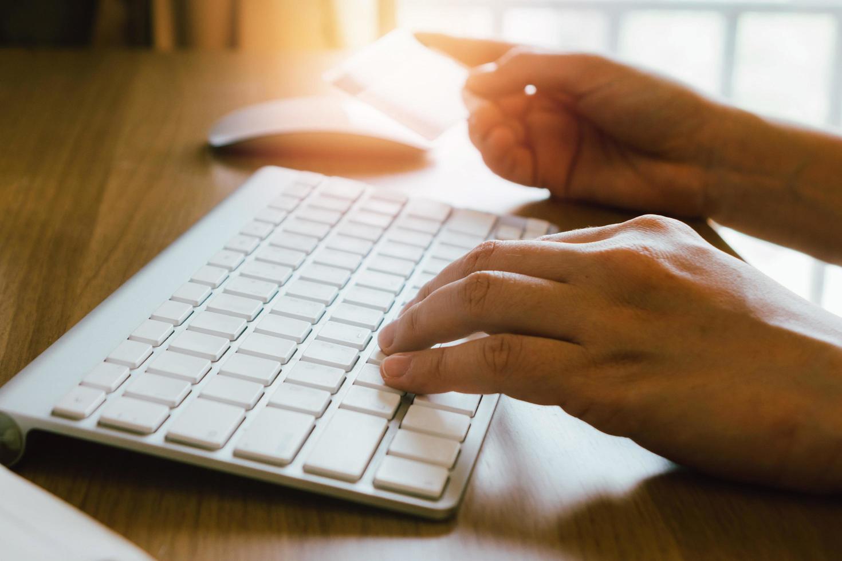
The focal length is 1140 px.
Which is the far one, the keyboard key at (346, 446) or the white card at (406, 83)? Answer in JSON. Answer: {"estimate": "white card"}
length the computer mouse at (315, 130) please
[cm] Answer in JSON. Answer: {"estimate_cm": 10.1}
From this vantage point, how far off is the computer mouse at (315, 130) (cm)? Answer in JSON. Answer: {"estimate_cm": 52.7}
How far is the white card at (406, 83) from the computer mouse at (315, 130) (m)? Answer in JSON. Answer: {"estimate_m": 0.047}
